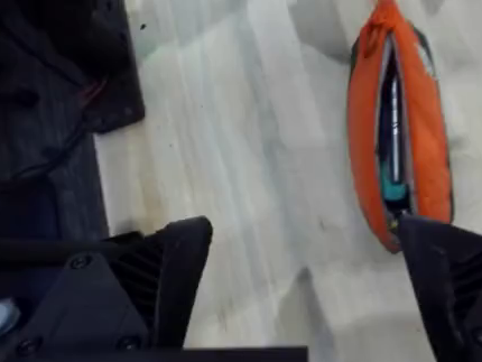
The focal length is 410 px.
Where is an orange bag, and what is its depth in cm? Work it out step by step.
Pixel: (395, 119)
Edge pixels: (348, 130), (443, 120)
Span in the image = sqrt((443 - 348)^2 + (130 - 120)^2) = 96 px
Physical span: about 8.0 cm
Distance = focal length * physical span / span in the image = 410 * 8.0 / 96 = 34.2 cm
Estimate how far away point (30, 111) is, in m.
1.61
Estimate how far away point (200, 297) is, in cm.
43.2
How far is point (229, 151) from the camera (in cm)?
45.3
